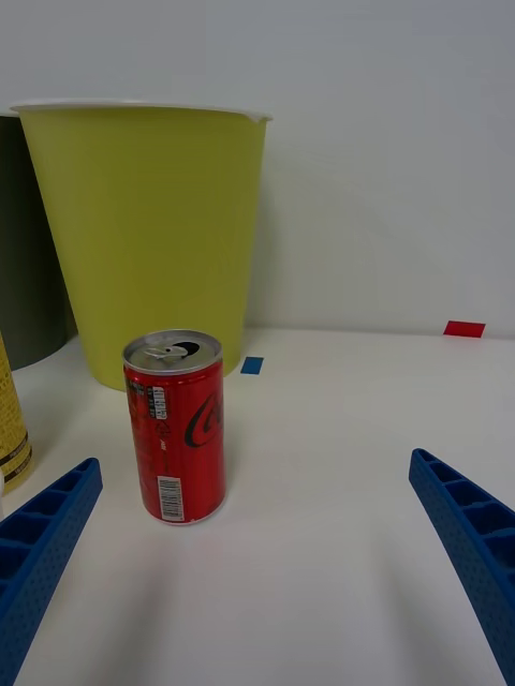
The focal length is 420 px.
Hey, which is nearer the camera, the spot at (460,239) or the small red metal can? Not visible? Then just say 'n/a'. The small red metal can.
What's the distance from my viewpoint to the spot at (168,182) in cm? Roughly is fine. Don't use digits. Thirty centimetres.
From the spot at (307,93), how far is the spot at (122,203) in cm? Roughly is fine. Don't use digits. Twenty-four centimetres.
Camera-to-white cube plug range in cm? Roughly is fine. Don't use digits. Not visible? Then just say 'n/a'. n/a
